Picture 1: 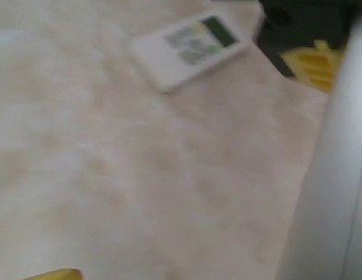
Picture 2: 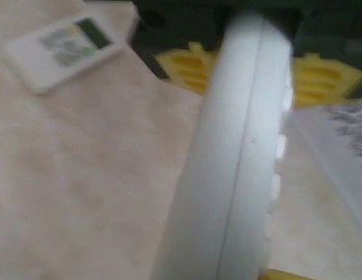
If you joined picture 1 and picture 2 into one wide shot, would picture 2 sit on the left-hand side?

no

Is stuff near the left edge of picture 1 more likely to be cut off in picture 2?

yes

